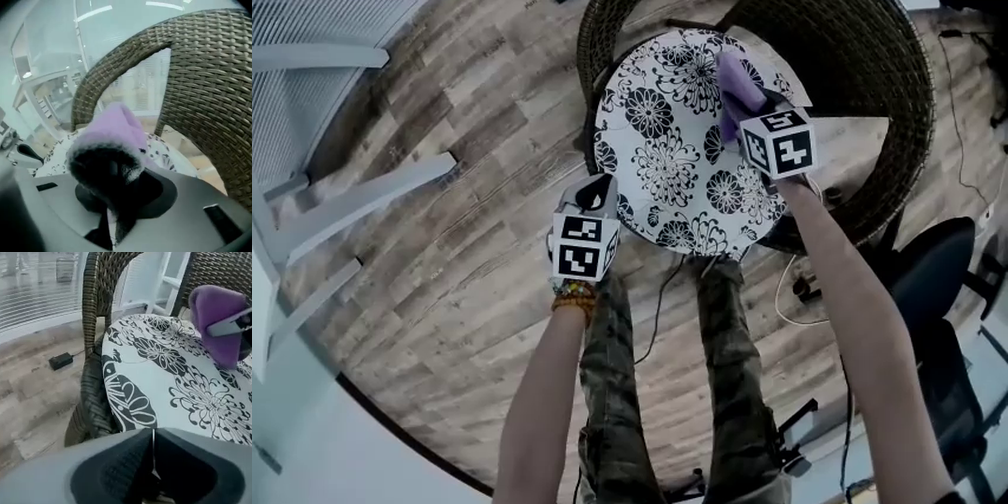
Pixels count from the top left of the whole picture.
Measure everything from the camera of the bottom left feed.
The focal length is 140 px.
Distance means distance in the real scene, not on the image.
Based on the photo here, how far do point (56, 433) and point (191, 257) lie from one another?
674 mm

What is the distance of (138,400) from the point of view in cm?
12.0

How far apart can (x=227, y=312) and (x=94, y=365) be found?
0.244m

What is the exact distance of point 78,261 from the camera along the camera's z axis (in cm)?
72.7

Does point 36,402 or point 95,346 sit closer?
point 95,346

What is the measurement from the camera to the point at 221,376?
0.679 feet

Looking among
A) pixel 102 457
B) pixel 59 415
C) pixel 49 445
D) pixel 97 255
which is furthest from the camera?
pixel 59 415

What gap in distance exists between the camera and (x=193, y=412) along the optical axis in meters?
0.135

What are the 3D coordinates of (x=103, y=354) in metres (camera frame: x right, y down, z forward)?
(-0.023, -0.023, 0.142)

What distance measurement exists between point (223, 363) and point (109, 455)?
0.258 meters

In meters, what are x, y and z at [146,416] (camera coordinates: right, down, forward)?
(0.016, 0.031, 0.111)

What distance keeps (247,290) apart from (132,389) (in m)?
0.416

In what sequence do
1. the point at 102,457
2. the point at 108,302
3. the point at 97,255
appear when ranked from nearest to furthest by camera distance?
1. the point at 102,457
2. the point at 97,255
3. the point at 108,302

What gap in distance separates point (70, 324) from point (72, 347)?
0.251 meters

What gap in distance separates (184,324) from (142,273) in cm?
107.2

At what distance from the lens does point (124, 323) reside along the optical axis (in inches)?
8.54

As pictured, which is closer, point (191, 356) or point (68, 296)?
point (191, 356)

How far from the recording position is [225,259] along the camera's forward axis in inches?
9.31

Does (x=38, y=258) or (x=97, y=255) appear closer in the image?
(x=97, y=255)

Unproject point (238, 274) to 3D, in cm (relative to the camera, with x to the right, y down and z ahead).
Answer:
(29.3, -27.5, 24.2)

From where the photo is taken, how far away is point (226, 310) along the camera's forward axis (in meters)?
0.197

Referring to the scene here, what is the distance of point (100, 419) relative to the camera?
12.2cm

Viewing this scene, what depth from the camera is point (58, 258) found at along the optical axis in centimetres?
63.7
